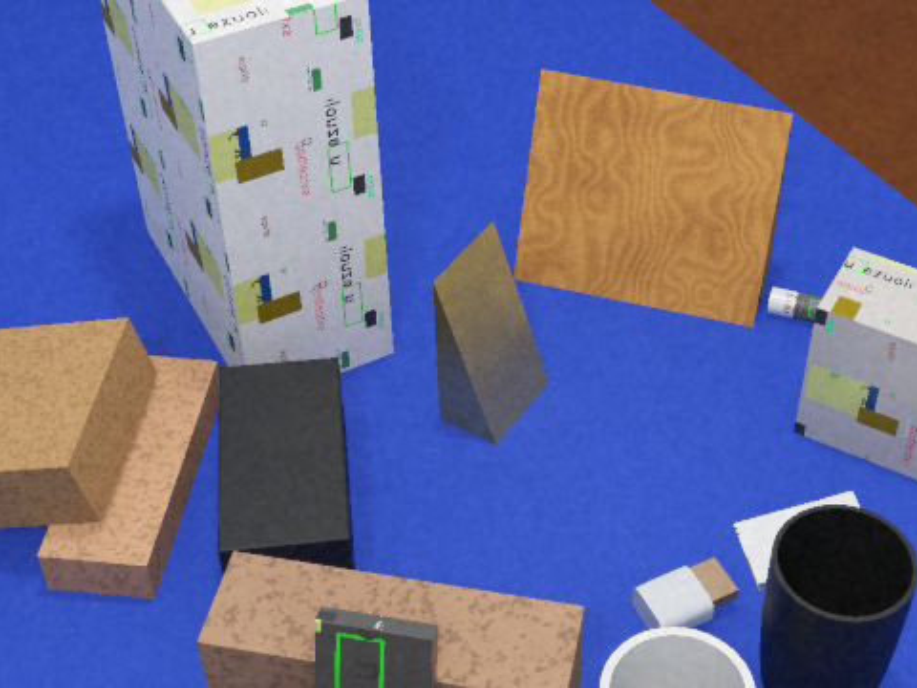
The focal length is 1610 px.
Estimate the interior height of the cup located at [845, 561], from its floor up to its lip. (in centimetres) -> 7.4 cm
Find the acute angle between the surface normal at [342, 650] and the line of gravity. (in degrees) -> 73°
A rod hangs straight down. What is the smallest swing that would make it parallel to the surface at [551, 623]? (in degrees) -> 90°
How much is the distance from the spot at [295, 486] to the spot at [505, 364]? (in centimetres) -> 13.7 cm
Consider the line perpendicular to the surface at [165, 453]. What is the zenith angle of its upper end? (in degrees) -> 0°
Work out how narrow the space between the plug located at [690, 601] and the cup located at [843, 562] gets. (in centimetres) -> 2.2 cm
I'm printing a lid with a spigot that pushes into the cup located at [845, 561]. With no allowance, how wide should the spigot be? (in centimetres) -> 5.5 cm
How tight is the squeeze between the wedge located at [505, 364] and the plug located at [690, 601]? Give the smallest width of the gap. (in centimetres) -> 11.5 cm
